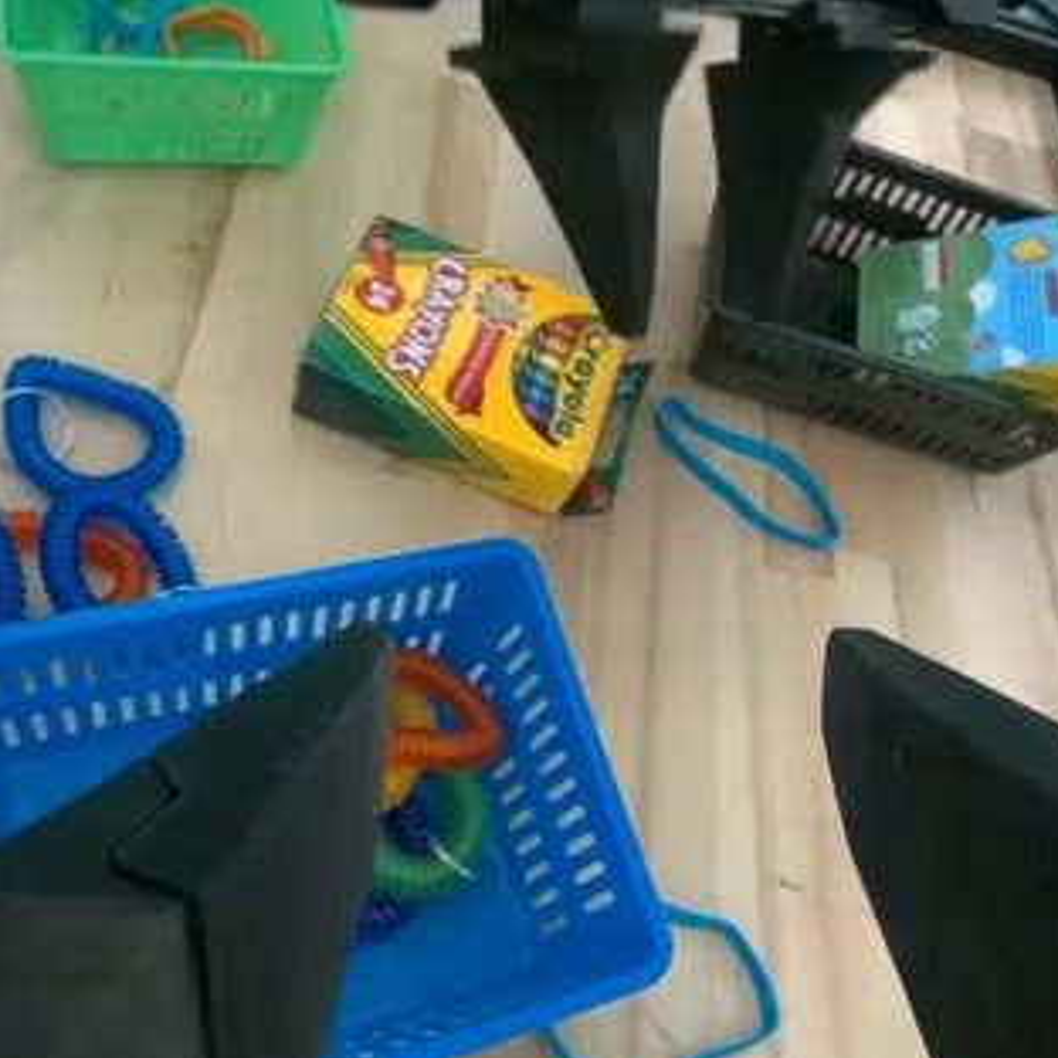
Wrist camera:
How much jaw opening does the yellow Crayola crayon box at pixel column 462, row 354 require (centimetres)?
9.6 centimetres
